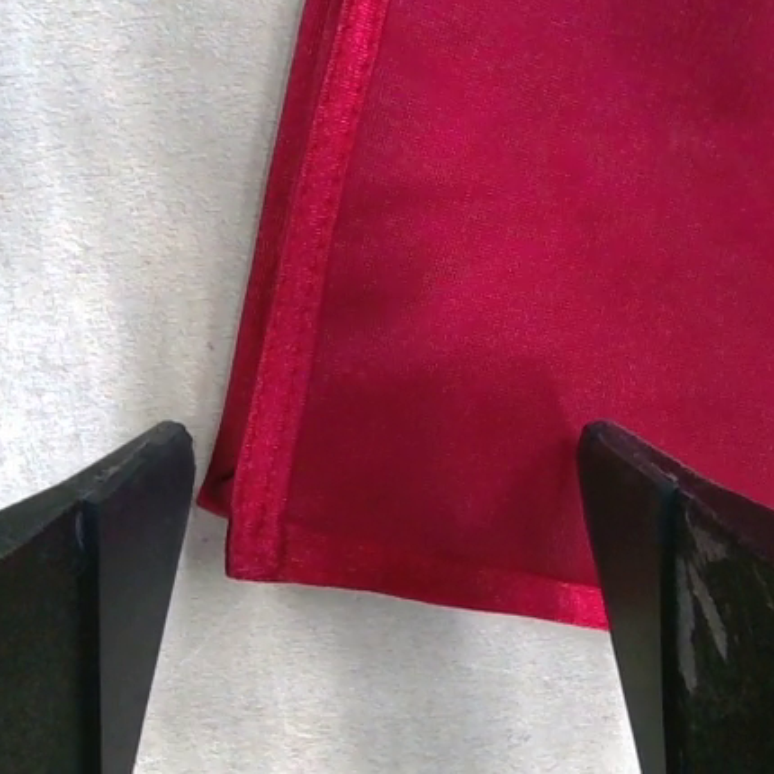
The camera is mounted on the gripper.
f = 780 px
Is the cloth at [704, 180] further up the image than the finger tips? yes
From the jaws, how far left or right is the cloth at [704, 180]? 0.064 m to the right
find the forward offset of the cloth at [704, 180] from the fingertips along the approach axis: 0.043 m
